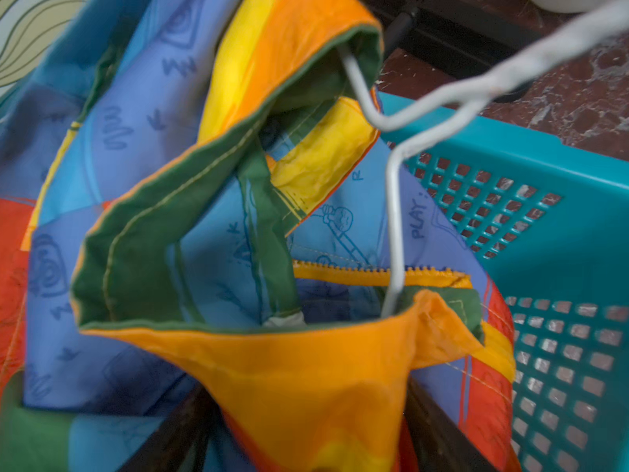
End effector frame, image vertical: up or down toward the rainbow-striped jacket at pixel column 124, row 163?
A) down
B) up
B
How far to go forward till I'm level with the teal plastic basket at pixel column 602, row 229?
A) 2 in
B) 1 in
A
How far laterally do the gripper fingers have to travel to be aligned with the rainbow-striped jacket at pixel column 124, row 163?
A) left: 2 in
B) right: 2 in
A
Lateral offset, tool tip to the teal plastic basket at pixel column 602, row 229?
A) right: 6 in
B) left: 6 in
A
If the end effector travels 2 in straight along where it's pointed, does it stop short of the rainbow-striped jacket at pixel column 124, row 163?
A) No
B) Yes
A
